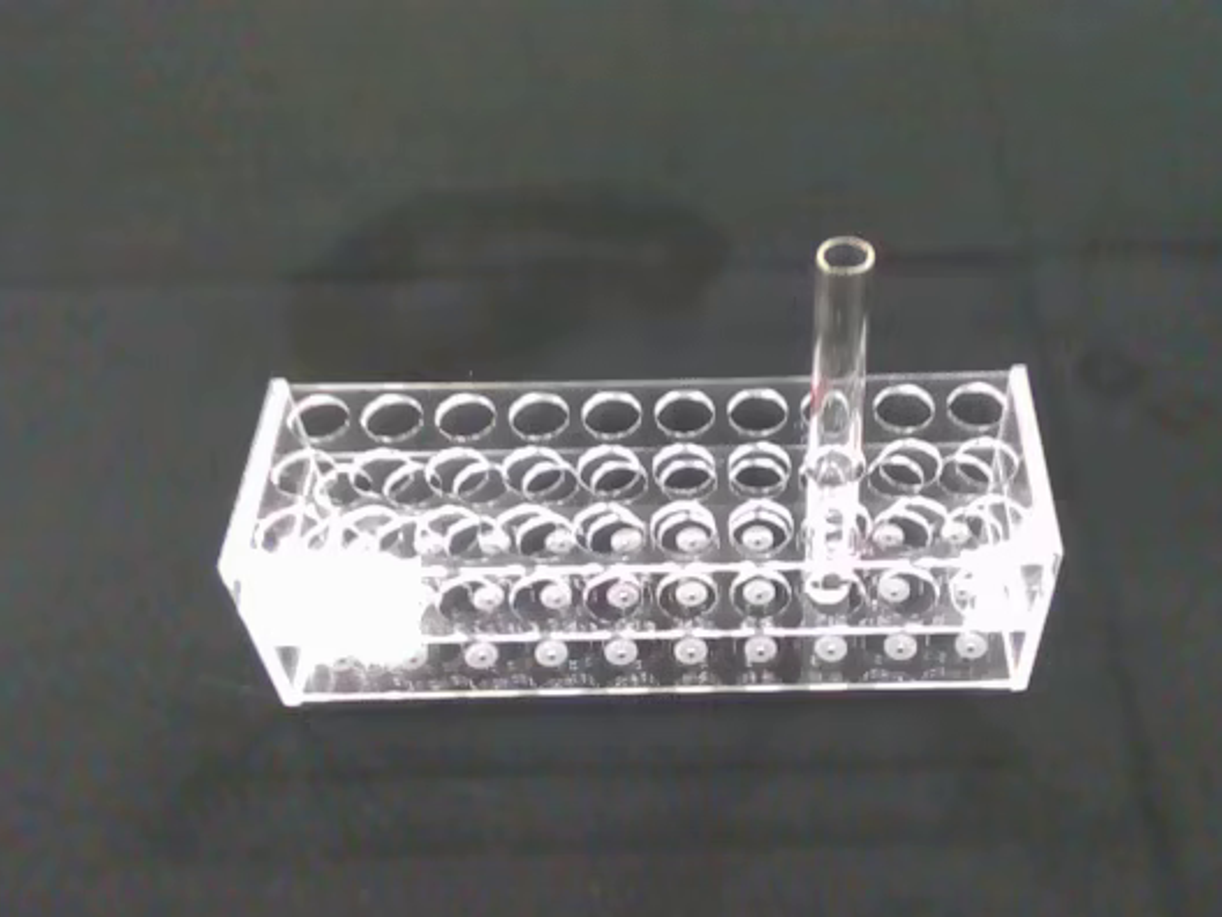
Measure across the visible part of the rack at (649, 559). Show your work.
Physical size ≈ 25.0 cm
Edges: (242, 478), (1042, 460)
Size in pixels = √((1042 - 242)² + (478 - 460)²) = 800 px
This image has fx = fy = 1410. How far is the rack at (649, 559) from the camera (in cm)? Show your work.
Distance = focal length × physical size / size in pixels = 1410 × 25.0 / 800 = 44.1 cm
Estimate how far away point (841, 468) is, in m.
0.44
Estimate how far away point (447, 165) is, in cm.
65.5
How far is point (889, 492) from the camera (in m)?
0.47
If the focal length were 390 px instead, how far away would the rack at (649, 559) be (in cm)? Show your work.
Distance = focal length × physical size / size in pixels = 390 × 25.0 / 800 = 12.2 cm
